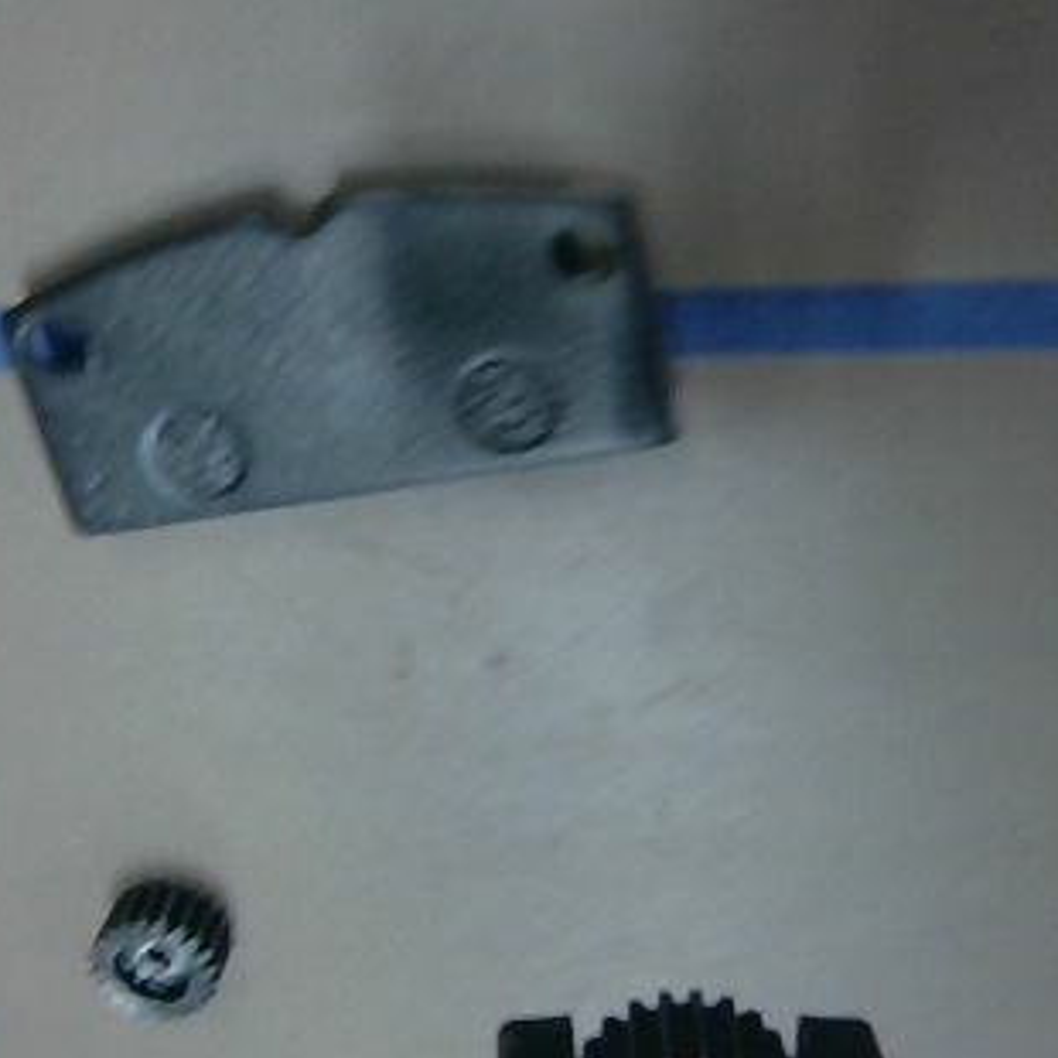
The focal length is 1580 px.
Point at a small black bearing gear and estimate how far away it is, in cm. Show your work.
Pixel: (162, 950)
Edges: (93, 948), (230, 948)
Size in the image = 230 - 93 = 137 px
Real size ≈ 2.1 cm
Depth = focal length * real size / size in the image = 1580 * 2.1 / 137 = 24.2 cm
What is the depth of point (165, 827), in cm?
24.5
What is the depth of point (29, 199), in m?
0.203
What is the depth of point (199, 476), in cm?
21.2
